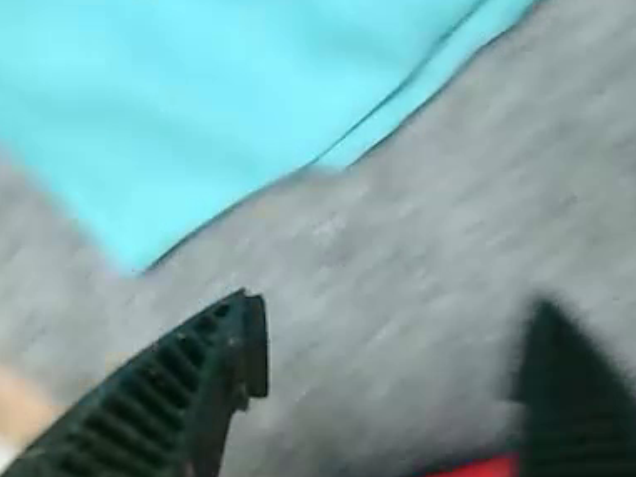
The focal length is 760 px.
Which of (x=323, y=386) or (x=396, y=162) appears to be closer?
(x=396, y=162)

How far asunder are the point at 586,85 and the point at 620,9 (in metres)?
0.020

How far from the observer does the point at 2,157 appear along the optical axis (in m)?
0.203

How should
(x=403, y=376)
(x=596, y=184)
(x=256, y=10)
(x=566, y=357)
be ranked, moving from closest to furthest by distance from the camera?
1. (x=566, y=357)
2. (x=256, y=10)
3. (x=596, y=184)
4. (x=403, y=376)

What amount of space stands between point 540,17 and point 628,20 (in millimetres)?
21

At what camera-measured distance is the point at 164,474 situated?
0.301ft

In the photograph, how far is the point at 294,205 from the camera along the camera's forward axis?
0.211 meters

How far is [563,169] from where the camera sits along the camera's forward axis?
0.207 m

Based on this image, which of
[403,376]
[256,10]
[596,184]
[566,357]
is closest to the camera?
[566,357]

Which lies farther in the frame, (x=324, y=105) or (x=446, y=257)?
(x=446, y=257)

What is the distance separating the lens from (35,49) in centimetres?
19.0

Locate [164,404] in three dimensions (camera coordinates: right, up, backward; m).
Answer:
(-0.021, -0.023, -0.103)

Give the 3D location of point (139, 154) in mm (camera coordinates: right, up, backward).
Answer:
(-48, 23, -203)

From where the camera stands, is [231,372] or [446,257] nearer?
[231,372]

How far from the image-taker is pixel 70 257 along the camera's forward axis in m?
0.216

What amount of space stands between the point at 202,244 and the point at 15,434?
0.314 feet

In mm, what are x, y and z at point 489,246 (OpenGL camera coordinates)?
(49, -2, -217)

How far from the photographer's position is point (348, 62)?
193mm

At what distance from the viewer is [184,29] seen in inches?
7.43

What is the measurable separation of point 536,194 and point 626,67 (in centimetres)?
3.9

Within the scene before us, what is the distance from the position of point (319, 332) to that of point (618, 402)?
0.134 m

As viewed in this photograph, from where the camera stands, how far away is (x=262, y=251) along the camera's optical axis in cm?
21.7

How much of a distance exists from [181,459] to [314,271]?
5.02 inches
